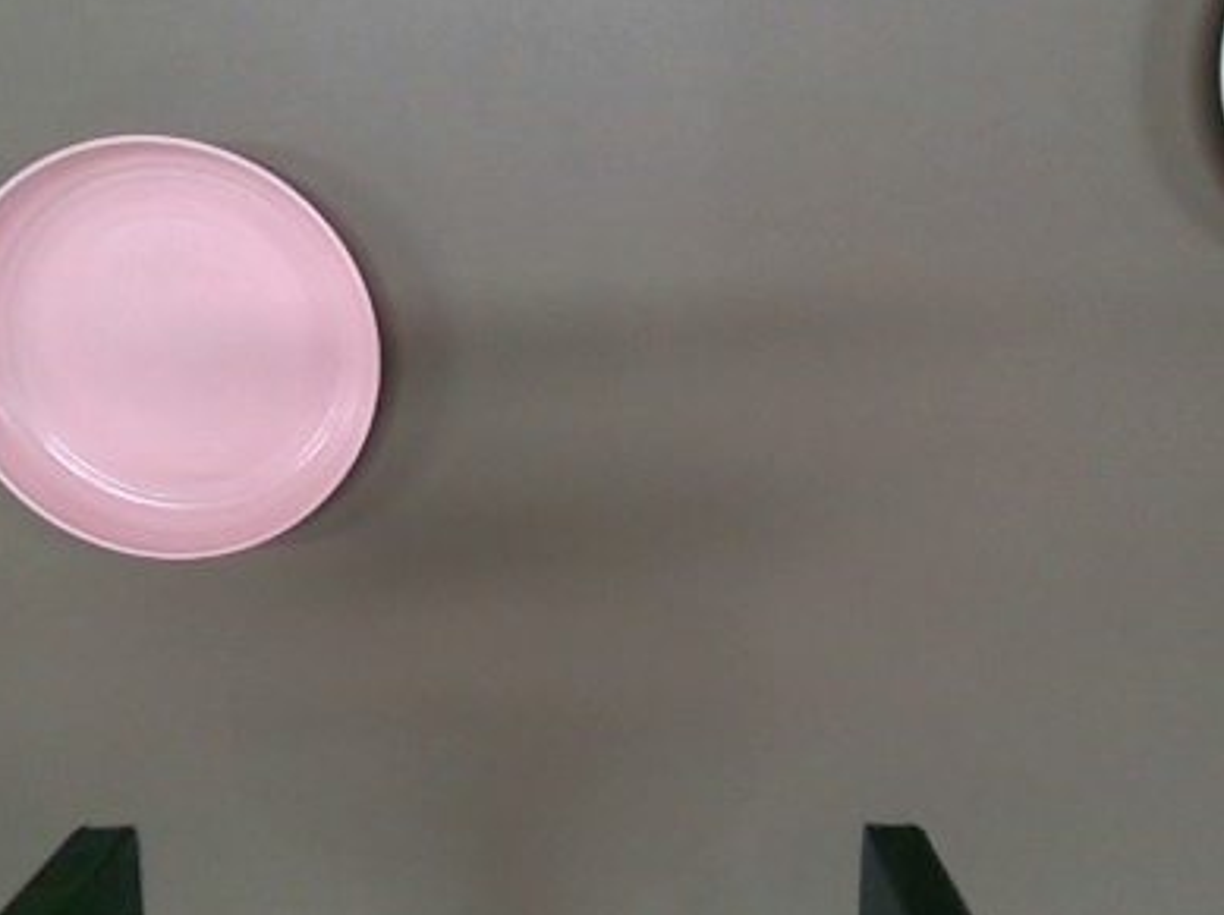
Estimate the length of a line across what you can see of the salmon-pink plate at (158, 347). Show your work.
Real size ≈ 19.7 cm
Edges: (158, 136), (158, 558)
Size in the image = 558 − 136 = 422 px
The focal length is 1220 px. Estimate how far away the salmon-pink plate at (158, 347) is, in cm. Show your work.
Depth = focal length × real size ÷ size in the image = 1220 × 19.7 ÷ 422 = 57.0 cm
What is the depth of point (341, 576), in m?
0.61
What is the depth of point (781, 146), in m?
0.56
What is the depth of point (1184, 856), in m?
0.66
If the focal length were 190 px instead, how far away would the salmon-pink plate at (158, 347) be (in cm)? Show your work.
Depth = focal length × real size ÷ size in the image = 190 × 19.7 ÷ 422 = 8.9 cm
